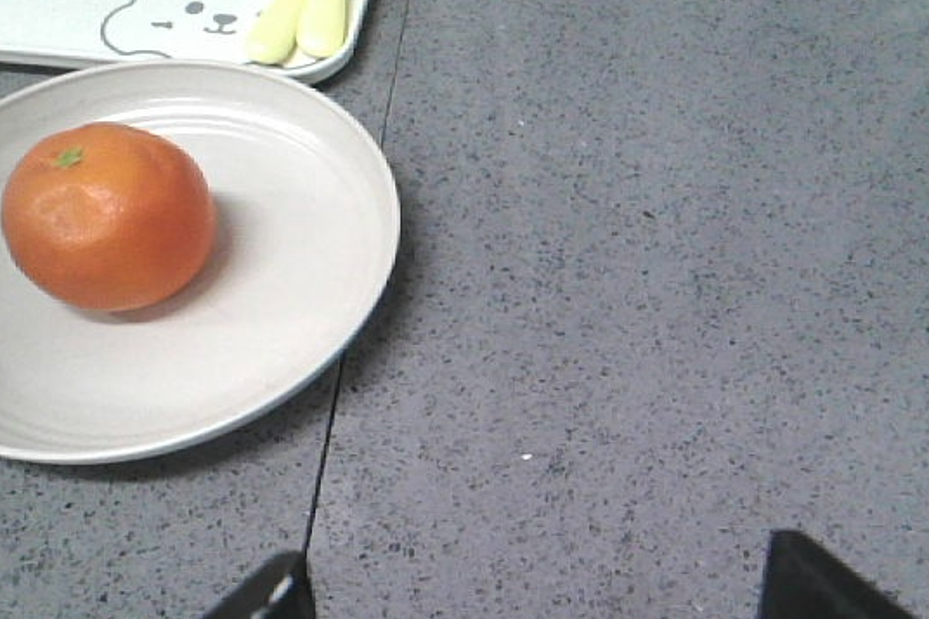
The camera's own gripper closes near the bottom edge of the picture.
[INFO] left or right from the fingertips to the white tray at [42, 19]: Left
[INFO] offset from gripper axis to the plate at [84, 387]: Left 16.8 centimetres, down 4.5 centimetres
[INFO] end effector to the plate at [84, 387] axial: 19.3 centimetres
